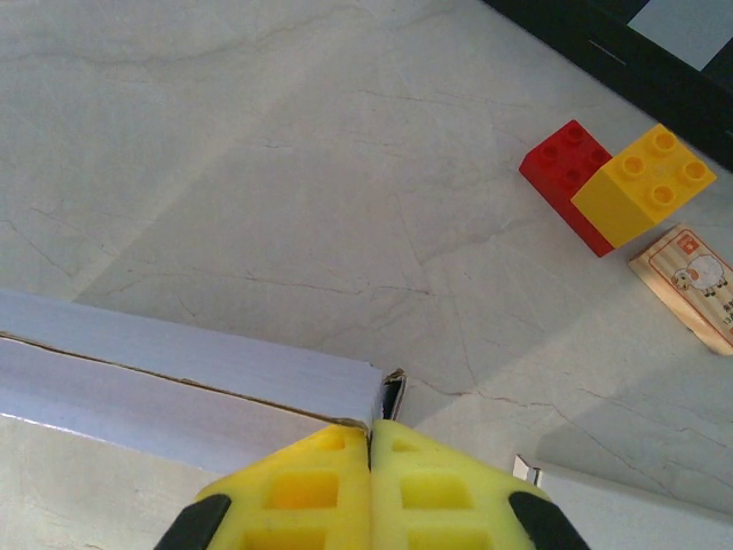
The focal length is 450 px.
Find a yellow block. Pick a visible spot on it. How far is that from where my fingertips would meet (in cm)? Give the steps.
Where the fingertips would meet: at (368, 446), depth ≈ 9.3 cm
Yellow block: at (655, 174), depth ≈ 17.9 cm
Ahead = object depth - fingertip depth = 17.9 - 9.3 = 8.6 cm
Right of the fingertips ≈ 11.7 cm
Down from the fingertips ≈ -7.6 cm
Distance = sqrt(ahead^2 + right^2 + down^2) = sqrt(8.6^2 + 11.7^2 + (-7.6)^2) = 16.4 cm
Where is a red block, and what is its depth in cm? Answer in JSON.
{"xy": [558, 166], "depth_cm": 22.3}
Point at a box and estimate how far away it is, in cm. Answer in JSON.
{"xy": [207, 400], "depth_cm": 9.7}
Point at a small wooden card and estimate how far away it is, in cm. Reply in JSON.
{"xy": [683, 272], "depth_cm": 21.3}
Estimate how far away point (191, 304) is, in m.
0.254
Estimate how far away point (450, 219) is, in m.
0.246
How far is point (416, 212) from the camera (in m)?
0.249
